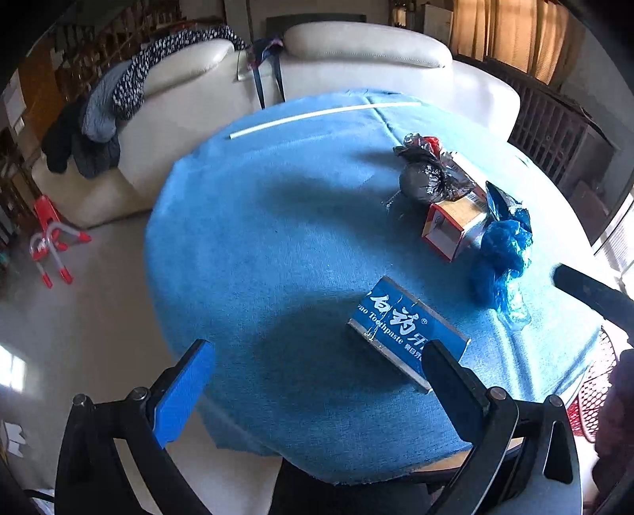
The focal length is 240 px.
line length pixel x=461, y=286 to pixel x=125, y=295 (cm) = 132.6
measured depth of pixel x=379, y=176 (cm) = 33.2
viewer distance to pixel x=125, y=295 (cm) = 94.2
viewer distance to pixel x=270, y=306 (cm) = 22.2
